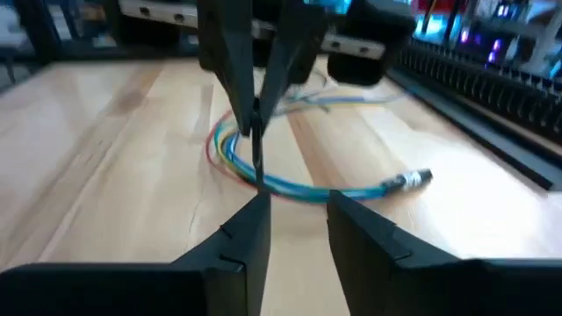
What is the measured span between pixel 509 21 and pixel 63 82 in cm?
358.0

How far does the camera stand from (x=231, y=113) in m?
0.362

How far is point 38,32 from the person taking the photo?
0.480m

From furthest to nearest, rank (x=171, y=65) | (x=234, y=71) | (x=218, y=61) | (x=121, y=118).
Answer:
(x=171, y=65), (x=121, y=118), (x=218, y=61), (x=234, y=71)

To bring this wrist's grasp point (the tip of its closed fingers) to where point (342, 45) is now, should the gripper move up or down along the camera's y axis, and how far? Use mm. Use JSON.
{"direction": "up", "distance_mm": 95}

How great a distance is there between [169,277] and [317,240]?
0.536 ft

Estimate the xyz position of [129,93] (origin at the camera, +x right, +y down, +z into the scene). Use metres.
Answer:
(-0.217, -0.094, 0.408)

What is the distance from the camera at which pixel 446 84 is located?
423 millimetres

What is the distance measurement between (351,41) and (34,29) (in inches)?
22.09

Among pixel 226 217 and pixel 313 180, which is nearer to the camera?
pixel 226 217

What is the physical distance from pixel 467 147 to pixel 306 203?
0.201 metres

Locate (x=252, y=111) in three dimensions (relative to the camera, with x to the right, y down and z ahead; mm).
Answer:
(-13, -22, 136)

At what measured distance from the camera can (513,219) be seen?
0.212 metres

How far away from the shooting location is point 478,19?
2887mm

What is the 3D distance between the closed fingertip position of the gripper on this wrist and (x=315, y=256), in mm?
81

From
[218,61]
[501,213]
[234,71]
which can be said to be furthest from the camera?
[501,213]

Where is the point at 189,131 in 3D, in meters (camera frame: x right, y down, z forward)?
(-0.102, -0.031, 0.321)

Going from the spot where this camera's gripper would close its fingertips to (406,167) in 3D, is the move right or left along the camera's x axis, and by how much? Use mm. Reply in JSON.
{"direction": "right", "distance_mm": 108}

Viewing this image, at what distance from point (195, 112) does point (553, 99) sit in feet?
1.345

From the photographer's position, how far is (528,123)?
0.331 meters

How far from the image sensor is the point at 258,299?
7.5 cm

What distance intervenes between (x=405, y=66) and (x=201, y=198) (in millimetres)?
438

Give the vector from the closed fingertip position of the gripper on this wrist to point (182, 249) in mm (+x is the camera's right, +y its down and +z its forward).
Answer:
(-75, 42, 79)

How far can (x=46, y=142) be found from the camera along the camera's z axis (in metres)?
0.293

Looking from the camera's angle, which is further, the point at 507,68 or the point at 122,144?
the point at 507,68

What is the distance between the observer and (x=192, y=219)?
0.211 meters
